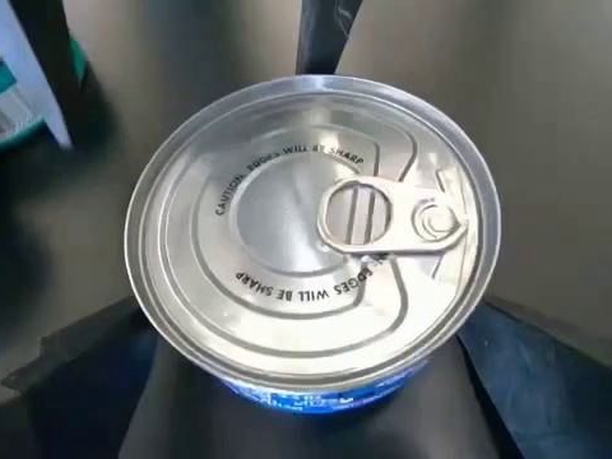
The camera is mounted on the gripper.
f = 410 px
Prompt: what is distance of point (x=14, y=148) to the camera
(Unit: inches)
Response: 5.9

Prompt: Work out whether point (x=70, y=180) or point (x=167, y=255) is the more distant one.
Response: point (x=70, y=180)

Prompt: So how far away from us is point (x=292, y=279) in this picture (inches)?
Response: 2.9

